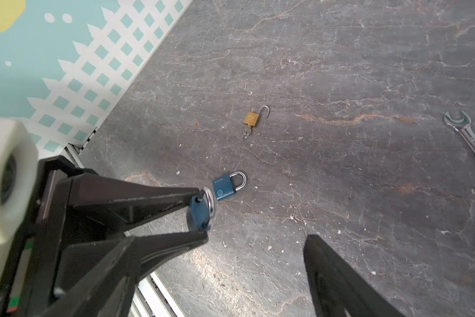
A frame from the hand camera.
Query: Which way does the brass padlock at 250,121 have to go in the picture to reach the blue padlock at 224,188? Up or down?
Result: Down.
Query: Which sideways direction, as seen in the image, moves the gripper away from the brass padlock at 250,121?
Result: Left.
